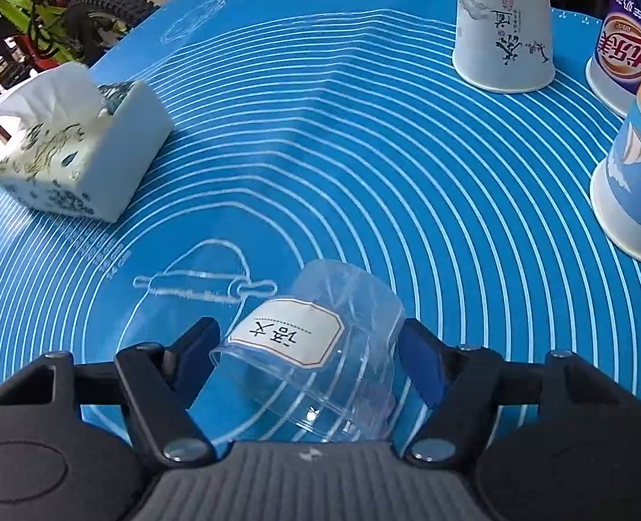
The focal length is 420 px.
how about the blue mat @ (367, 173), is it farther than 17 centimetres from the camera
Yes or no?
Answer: Yes.
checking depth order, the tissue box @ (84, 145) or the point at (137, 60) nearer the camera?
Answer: tissue box @ (84, 145)
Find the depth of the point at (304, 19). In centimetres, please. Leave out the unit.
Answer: 32.3
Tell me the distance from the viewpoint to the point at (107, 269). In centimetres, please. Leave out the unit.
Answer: 23.6
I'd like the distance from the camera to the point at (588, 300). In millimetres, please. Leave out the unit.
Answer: 158
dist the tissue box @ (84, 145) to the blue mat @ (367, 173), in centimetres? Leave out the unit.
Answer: 17.0
